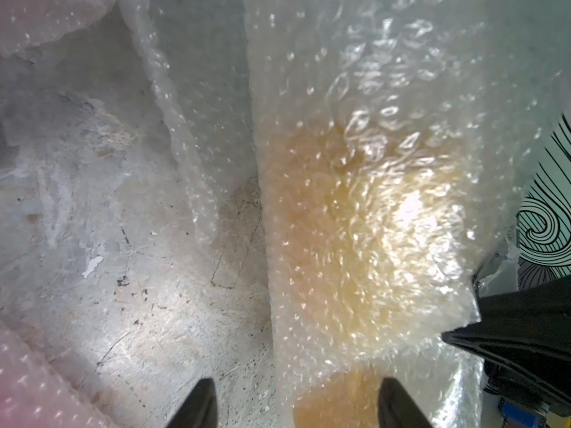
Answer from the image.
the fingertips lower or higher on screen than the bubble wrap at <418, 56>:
lower
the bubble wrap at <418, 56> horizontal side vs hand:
right
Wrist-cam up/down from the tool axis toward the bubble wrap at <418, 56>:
up
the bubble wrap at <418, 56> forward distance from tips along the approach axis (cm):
3.9
